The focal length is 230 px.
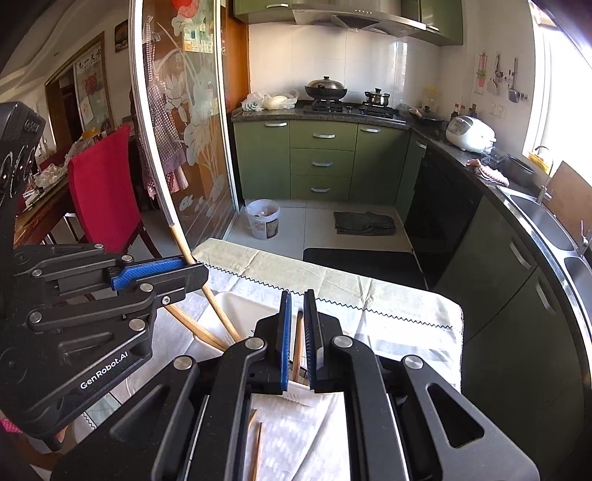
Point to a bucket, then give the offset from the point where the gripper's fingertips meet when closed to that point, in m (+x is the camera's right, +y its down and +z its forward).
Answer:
(263, 218), offset (-0.197, -0.204, 1.354)

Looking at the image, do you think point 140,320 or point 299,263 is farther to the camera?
point 299,263

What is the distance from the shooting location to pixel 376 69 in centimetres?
143.2

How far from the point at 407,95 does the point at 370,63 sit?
437 millimetres

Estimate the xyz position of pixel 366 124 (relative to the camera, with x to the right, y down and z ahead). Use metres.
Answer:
(0.495, -0.812, 1.343)

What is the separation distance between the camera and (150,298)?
8.9 cm

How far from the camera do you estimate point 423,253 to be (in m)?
1.269

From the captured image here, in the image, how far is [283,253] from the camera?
1.514 m

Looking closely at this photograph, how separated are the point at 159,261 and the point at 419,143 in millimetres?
1561

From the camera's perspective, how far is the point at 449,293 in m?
0.918

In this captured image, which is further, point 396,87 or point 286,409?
point 396,87

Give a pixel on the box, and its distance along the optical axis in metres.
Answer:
(237, 307), 0.228 metres

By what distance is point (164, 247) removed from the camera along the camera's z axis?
1567mm

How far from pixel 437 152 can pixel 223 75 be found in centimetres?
138.1

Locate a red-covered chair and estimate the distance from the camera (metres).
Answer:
(104, 192), 0.732 metres

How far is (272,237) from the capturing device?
1.627 metres

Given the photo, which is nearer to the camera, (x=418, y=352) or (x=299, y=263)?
(x=418, y=352)

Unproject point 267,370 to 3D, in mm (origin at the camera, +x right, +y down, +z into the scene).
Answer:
(-9, 44, 71)

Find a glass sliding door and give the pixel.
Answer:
(185, 130)

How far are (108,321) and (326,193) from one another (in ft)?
5.863

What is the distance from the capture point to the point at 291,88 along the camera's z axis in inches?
64.58
